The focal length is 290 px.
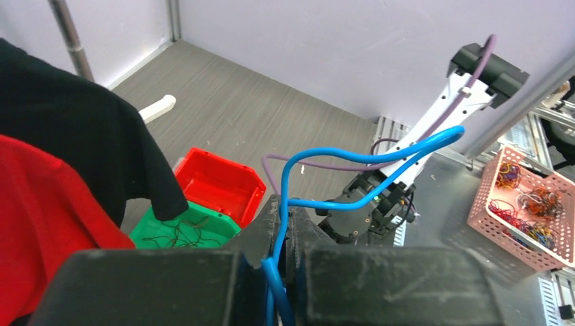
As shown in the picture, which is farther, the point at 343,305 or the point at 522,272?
the point at 522,272

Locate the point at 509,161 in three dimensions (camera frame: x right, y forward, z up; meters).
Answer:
(0.638, 0.832, 0.008)

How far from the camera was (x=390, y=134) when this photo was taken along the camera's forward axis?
2.919 feet

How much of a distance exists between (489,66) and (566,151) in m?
1.130

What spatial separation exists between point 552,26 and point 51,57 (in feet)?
3.465

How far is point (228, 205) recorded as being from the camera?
0.648m

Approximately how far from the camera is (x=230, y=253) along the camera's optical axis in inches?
1.49

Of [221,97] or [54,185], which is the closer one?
[54,185]

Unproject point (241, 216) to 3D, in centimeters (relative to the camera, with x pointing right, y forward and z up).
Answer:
(-9.9, 63.2, -11.2)

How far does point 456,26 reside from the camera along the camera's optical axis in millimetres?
672

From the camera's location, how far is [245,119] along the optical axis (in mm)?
811

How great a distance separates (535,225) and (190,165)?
33.12 inches

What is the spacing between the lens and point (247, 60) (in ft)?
3.094

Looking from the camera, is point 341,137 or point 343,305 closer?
point 343,305

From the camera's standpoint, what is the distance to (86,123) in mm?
312

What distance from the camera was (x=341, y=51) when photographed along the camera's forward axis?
81.3 centimetres

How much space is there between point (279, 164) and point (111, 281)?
2.340 feet
